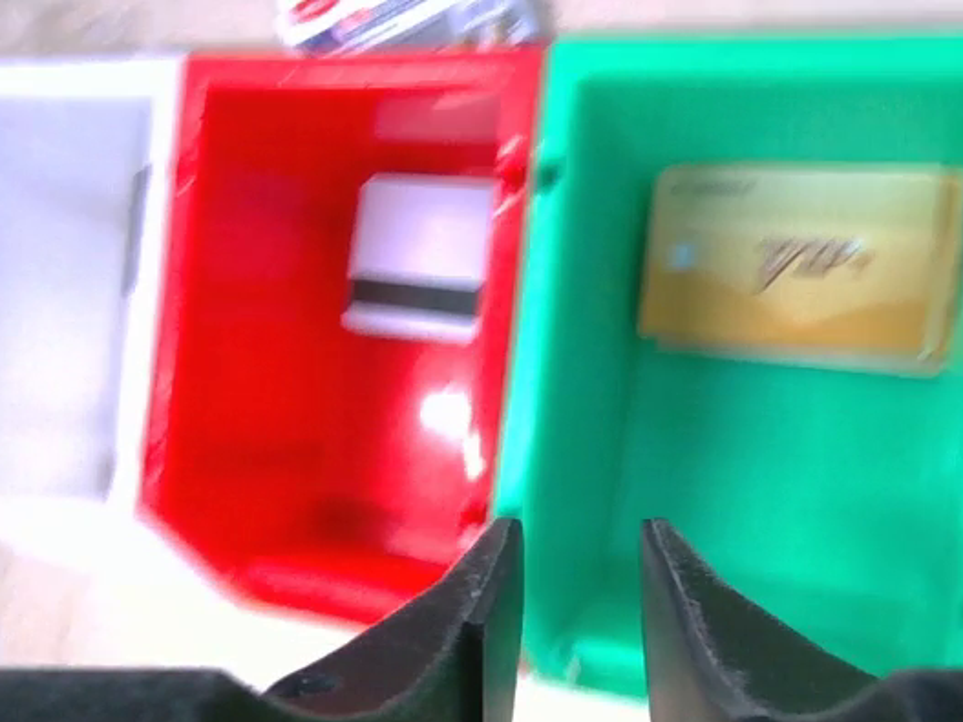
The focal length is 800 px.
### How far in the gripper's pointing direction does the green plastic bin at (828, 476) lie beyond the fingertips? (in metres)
0.069 metres

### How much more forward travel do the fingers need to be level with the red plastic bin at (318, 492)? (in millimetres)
97 millimetres

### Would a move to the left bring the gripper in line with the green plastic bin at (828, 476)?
no

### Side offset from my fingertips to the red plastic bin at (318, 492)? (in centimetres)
10.2 centimetres left

